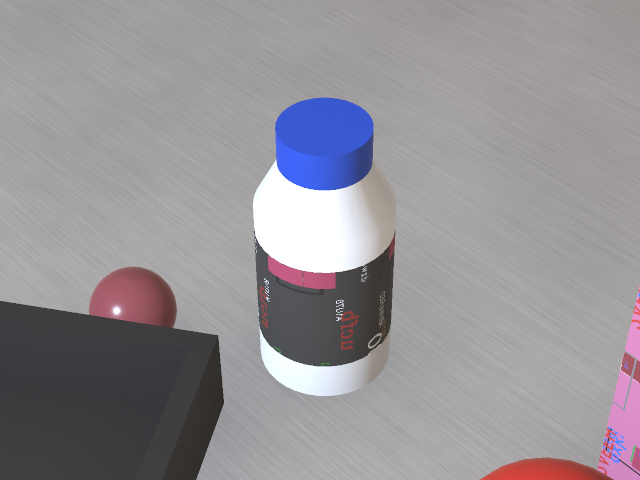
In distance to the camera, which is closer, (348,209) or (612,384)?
(348,209)

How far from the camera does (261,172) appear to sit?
517 millimetres

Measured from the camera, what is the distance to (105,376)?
0.415 metres

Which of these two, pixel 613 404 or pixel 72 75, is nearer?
pixel 613 404

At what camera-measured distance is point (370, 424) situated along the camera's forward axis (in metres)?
0.416

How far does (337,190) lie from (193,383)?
0.075m

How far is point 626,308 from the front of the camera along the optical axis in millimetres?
456

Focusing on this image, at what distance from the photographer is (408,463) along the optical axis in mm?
403

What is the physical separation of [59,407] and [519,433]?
0.154 metres

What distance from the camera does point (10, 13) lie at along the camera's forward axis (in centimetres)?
61.1

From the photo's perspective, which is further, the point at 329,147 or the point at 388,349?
the point at 388,349

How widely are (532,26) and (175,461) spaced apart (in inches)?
12.63

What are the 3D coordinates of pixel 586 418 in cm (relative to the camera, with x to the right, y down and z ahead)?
(9.0, 6.0, 41.7)

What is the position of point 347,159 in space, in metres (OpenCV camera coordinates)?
(0.008, -0.024, 0.369)

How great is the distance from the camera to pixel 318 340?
407 millimetres

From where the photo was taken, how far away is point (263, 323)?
0.420 m
